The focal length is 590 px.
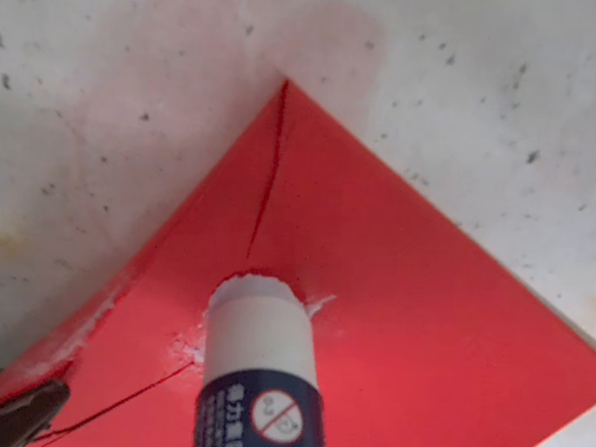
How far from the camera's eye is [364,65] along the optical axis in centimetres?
10.9

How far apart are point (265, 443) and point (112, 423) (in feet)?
0.205

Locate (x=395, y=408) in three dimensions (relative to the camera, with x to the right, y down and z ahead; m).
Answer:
(0.024, 0.043, 0.145)

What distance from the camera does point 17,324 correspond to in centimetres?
12.5

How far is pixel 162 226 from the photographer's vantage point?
0.388 feet

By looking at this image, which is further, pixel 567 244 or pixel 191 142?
pixel 567 244

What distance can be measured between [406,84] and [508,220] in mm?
37

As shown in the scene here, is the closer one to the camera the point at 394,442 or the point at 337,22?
the point at 337,22

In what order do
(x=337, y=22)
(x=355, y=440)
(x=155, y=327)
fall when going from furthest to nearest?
(x=355, y=440), (x=155, y=327), (x=337, y=22)

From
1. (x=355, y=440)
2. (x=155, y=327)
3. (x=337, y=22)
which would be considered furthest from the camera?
(x=355, y=440)

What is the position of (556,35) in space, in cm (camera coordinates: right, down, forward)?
(4.5, -3.0, 11.1)

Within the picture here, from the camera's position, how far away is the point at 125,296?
0.401 ft

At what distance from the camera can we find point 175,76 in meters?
0.105

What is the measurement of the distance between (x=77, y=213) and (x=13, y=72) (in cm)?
2.7

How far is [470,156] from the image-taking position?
4.69 inches

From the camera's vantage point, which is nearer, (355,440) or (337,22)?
(337,22)

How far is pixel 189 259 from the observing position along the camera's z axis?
12.0 cm

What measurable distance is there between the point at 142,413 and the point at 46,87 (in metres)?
0.075

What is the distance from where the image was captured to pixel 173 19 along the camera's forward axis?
0.101 meters

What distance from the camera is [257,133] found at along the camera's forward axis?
0.111 m

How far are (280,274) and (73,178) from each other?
1.79 inches

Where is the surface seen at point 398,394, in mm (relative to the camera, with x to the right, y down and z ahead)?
(24, 39, 143)

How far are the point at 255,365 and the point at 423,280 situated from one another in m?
0.044
